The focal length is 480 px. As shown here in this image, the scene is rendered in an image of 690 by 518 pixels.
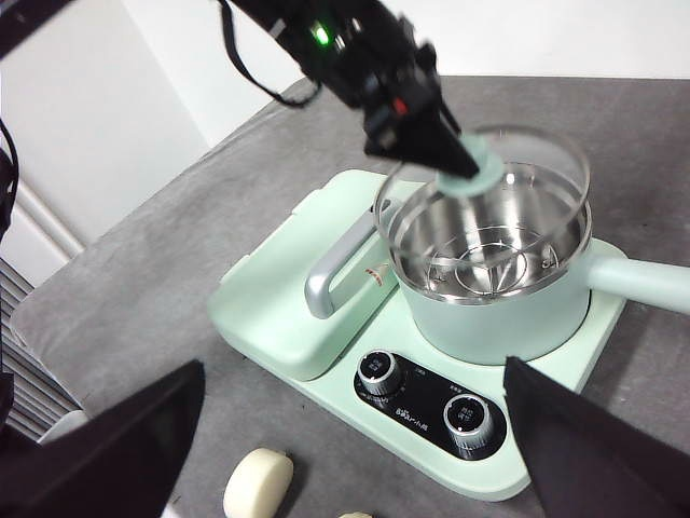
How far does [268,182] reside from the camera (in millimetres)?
818

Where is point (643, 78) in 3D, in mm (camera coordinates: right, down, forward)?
(403, -250, 680)

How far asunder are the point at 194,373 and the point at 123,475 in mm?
30

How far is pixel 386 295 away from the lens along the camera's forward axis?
47.0 centimetres

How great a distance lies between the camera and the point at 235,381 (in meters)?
0.54

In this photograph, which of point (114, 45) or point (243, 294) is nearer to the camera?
point (243, 294)

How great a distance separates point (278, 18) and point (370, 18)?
5.6 cm

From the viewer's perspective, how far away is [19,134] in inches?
50.38

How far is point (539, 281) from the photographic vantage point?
0.33 metres

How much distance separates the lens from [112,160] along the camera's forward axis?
1.46 m

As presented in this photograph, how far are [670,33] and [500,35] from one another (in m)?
0.24

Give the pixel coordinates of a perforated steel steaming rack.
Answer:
[485, 264]

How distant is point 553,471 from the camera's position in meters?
0.10

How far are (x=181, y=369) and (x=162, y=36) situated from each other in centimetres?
148.6

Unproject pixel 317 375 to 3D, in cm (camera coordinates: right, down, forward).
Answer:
(-3.2, 10.5, 43.2)

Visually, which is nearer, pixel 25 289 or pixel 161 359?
pixel 161 359

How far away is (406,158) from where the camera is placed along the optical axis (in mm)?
347

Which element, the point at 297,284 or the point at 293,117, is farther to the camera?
the point at 293,117
